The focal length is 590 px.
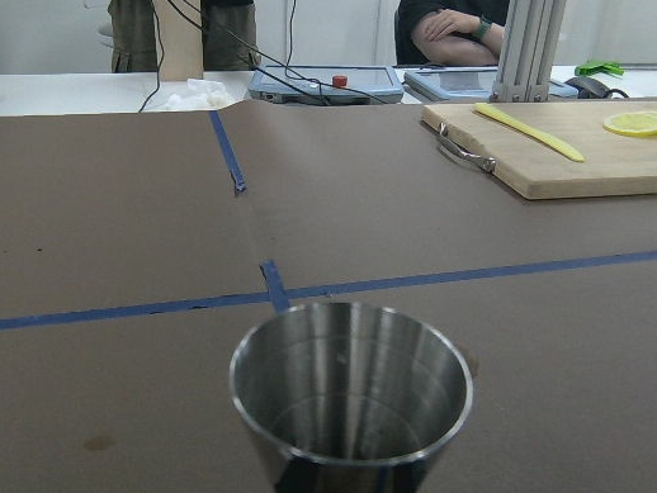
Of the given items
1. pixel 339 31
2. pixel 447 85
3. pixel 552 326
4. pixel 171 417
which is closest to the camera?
pixel 171 417

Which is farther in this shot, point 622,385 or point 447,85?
point 447,85

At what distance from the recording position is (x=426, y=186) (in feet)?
1.68

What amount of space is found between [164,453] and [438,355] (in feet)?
0.53

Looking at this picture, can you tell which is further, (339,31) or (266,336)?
(339,31)

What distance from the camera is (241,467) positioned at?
0.24 m

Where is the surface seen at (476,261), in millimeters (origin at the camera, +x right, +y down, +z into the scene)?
(100, 10, 402)

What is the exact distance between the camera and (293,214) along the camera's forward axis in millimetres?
452

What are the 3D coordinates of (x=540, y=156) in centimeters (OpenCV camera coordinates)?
(19.3, -8.2, 54.1)

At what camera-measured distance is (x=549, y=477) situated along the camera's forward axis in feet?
0.81

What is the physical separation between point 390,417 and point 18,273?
0.30 metres

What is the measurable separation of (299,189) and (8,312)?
24.6 centimetres

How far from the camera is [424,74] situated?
1.26 m

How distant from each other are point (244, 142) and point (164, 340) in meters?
0.32

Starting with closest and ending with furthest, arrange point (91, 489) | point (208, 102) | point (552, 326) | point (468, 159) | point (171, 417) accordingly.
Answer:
point (91, 489) → point (171, 417) → point (552, 326) → point (468, 159) → point (208, 102)

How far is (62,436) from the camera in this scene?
0.25 meters

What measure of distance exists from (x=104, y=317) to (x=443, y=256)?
8.67 inches

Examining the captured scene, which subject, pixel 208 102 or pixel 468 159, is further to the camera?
pixel 208 102

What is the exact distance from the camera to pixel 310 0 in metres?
2.48

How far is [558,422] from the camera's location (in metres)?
0.27

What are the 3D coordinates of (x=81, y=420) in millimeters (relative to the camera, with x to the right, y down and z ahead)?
(-109, 77, 259)

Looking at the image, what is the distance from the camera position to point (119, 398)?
272 millimetres

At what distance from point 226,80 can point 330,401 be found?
47.56 inches
